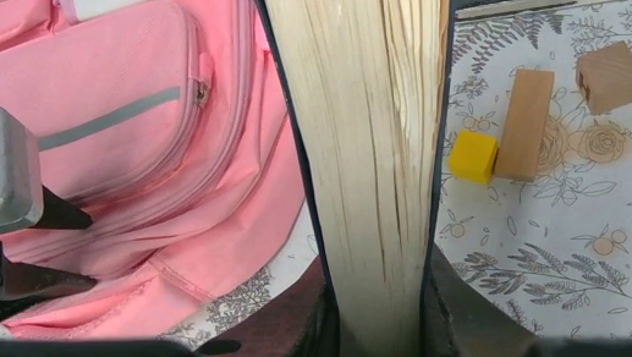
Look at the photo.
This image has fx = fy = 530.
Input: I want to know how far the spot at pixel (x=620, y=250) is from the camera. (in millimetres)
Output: Roughly 295 millimetres
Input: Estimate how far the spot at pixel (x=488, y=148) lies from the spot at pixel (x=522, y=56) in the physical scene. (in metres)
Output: Roughly 0.085 metres
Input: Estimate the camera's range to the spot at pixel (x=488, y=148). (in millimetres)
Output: Roughly 322 millimetres
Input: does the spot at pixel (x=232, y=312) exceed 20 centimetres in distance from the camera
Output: Yes
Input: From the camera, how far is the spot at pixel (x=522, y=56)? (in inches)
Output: Roughly 14.1 inches
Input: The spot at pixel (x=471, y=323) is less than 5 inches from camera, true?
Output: Yes
